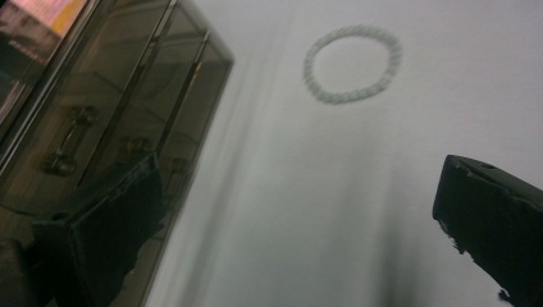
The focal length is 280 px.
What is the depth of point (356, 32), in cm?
19.9
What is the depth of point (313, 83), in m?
0.195
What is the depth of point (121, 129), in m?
0.152
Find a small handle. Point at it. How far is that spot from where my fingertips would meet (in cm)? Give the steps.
Where the fingertips would meet: at (295, 172), depth ≈ 11.4 cm
Small handle: at (59, 164), depth ≈ 12.7 cm
Ahead = object depth − fingertip depth = 12.7 − 11.4 = 1.3 cm
Right of the fingertips ≈ -10.8 cm
Down from the fingertips ≈ -0.3 cm
Total distance = √(ahead² + right² + down²) = √(1.3² + (-10.8)² + (-0.3)²) = 10.9 cm
